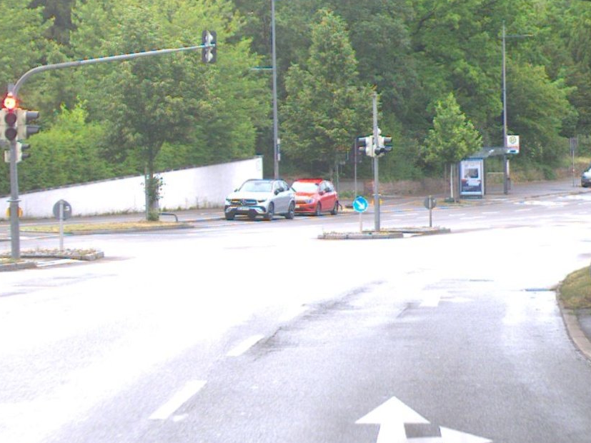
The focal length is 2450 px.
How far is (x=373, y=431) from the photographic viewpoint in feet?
51.7

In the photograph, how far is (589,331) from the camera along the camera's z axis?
26432mm

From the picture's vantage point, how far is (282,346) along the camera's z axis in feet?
80.5

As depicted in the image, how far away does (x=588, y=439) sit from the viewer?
50.4 feet

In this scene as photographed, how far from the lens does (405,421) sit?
16330mm

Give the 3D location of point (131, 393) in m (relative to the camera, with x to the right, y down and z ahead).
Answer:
(-1.25, 1.30, 18.69)

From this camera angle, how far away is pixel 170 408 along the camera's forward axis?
1744cm

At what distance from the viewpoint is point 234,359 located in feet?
73.4

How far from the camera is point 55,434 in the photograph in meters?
15.6

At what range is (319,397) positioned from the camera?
59.8 feet
